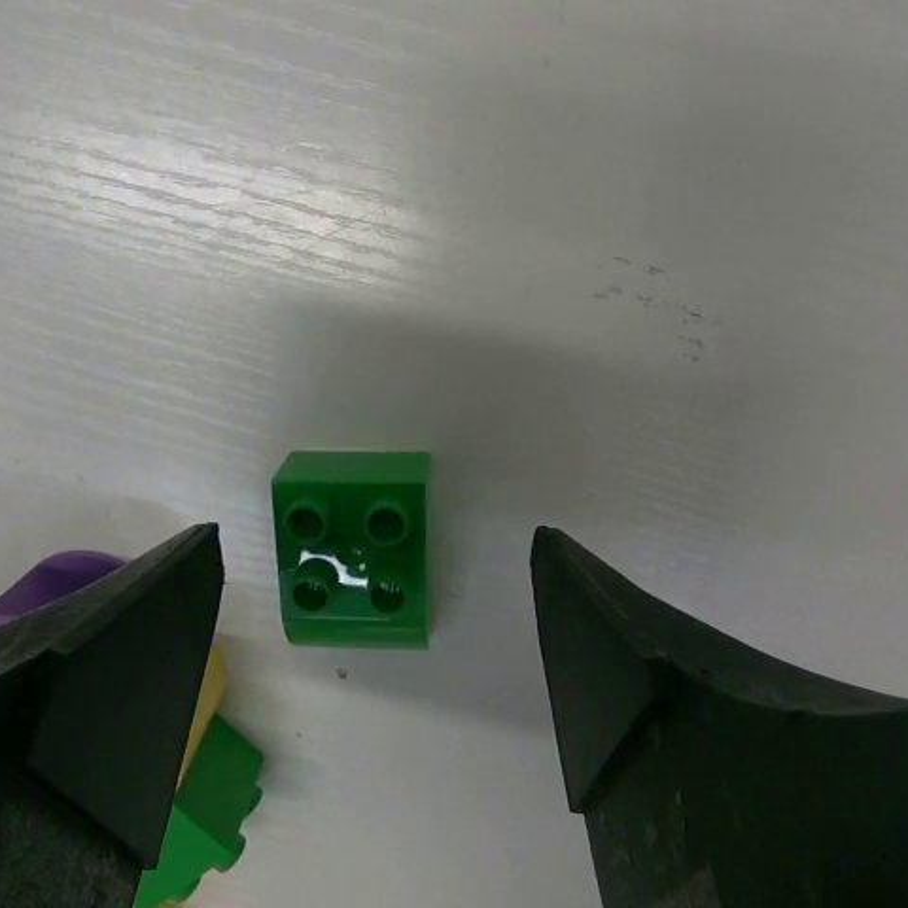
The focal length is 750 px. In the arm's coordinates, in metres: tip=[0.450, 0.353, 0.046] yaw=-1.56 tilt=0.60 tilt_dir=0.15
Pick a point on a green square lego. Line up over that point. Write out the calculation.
Green square lego: at (350, 509)
Where the gripper would land: (374, 541)
Gap right in the picture ≈ -0.005 m
Gap up in the picture ≈ 0.006 m
Picture right, in the arm's axes = (cos(yaw), sin(yaw)) = (cos(-1.56), sin(-1.56)) = (0.011, -1.000)
Picture up, in the arm's axes = (-sin(yaw), cos(yaw)) = (1.000, 0.011)
Move = gap right × picture right + gap up × picture up = -0.005 × (0.011, -1.000) + 0.006 × (1.000, 0.011) = (0.006, 0.005) m
Target = tip + move = (0.450, 0.353) + (0.006, 0.005) = (0.456, 0.358) m
Length of the move = √(0.006² + 0.005²) = 0.008 m
Lined up already (within 0.02 m)? 0.008 < 0.02, so yes
